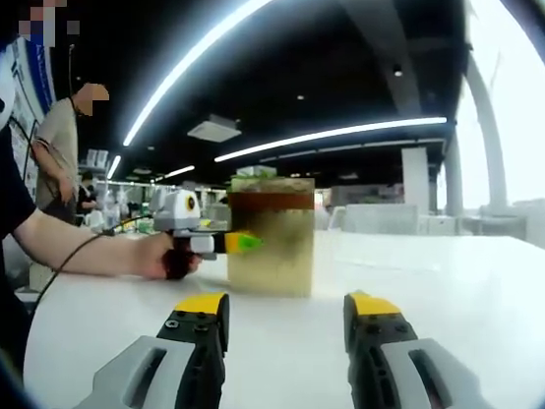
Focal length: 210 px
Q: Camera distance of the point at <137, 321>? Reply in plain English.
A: The point at <137, 321> appears at a camera distance of 16.6 centimeters.
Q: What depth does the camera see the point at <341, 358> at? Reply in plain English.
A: The depth of the point at <341, 358> is 13.8 centimeters.
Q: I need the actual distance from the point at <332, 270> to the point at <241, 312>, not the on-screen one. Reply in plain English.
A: In the real scene, the point at <332, 270> and the point at <241, 312> are separated by 24.3 centimeters, point to point.
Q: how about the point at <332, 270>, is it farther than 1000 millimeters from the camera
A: no
